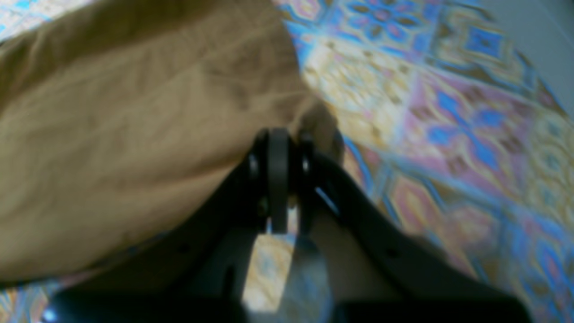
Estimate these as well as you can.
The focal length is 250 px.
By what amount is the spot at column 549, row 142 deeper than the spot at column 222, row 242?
~11.4 centimeters

